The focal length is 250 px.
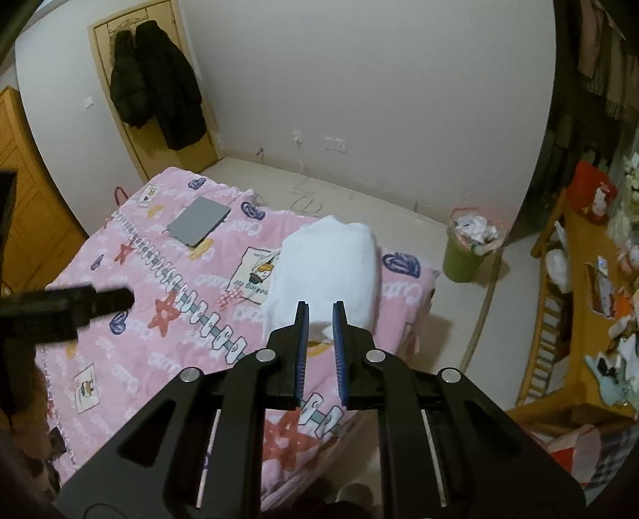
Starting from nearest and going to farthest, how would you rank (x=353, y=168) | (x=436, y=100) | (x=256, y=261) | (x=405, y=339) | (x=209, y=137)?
(x=405, y=339), (x=256, y=261), (x=436, y=100), (x=353, y=168), (x=209, y=137)

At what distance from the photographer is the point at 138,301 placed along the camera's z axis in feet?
2.196

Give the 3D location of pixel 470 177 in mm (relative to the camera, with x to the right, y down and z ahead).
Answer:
(811, -378, 1122)

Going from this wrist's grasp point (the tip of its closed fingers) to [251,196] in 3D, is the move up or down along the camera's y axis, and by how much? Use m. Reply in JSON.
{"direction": "up", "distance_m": 0.246}

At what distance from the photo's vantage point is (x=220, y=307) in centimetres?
64.5

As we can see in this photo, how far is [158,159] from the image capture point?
1874 mm

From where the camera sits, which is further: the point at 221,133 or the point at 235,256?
the point at 221,133

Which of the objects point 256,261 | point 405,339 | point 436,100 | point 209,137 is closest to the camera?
point 405,339

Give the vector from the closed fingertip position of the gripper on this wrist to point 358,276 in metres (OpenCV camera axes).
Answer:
(0.092, 0.037, 0.477)

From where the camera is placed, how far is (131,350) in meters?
0.528

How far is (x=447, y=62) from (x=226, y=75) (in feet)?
5.641

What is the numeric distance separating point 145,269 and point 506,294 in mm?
1685

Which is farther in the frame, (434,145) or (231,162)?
(231,162)

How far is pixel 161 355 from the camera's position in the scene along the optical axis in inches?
20.40

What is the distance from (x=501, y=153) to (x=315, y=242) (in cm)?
103.1

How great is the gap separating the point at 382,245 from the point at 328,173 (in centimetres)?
73.0

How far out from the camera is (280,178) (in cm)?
200.4

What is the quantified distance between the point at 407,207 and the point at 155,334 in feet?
5.076

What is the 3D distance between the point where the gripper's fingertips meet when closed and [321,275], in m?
0.503

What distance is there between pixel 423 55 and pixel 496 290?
123.0 cm

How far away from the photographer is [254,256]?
77.9 centimetres

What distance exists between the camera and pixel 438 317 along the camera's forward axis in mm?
1032

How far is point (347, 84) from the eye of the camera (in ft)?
3.834

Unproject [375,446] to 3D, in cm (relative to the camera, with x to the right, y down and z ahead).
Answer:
(21.1, 77.9, 71.1)

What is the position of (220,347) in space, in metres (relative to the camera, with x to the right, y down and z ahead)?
(-0.255, 0.253, 0.549)

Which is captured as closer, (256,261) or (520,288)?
(256,261)

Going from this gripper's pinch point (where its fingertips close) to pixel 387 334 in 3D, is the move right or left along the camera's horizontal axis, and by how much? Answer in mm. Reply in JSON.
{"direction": "right", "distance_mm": 165}
